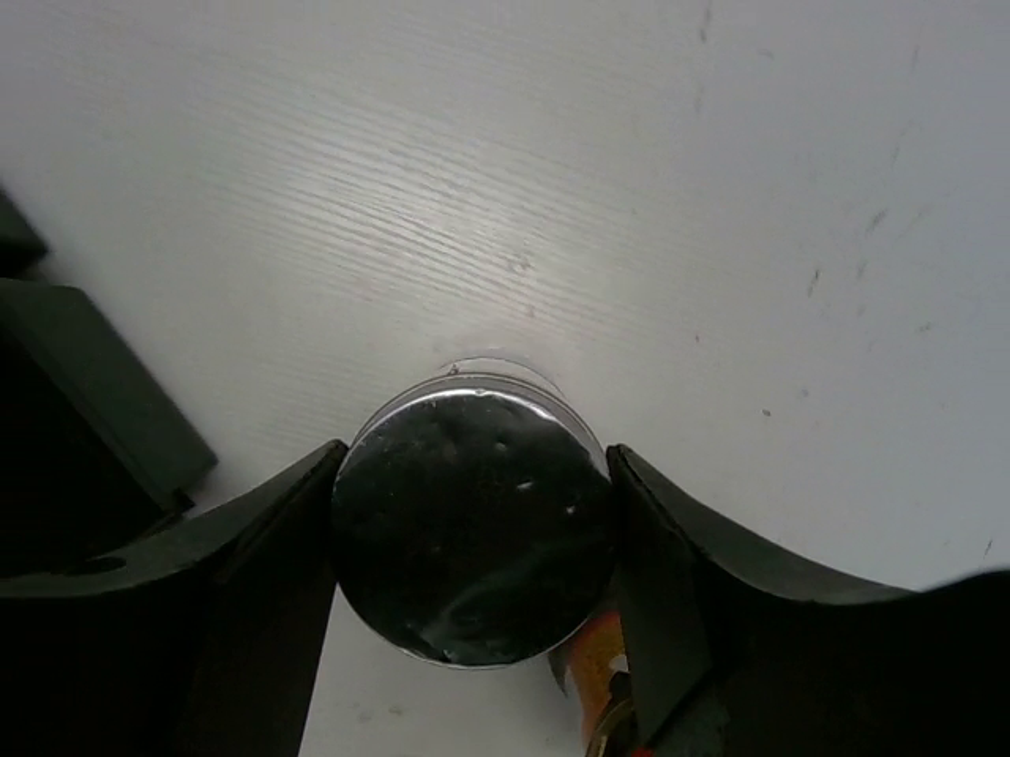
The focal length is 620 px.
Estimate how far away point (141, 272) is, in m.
0.28
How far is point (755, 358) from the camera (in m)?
0.30
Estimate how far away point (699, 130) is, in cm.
29.0
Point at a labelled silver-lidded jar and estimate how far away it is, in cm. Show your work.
Pixel: (475, 516)
Edge pixels: (333, 518), (612, 507)
Span in the image = sqrt((612 - 333)**2 + (518 - 507)**2) = 279 px
Physical span ~ 5.5 cm
Distance from the camera = focal length * physical span / span in the image = 620 * 5.5 / 279 = 12.2 cm
